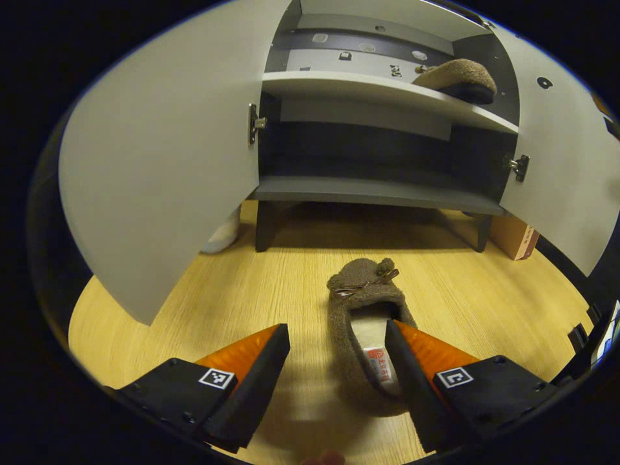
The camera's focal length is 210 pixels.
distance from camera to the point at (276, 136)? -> ~44 cm.
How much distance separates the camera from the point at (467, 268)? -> ~31 cm.
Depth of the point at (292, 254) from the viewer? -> ~36 cm.
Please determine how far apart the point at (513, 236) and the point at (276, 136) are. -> ~64 cm.
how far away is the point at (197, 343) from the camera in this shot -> ~20 cm.
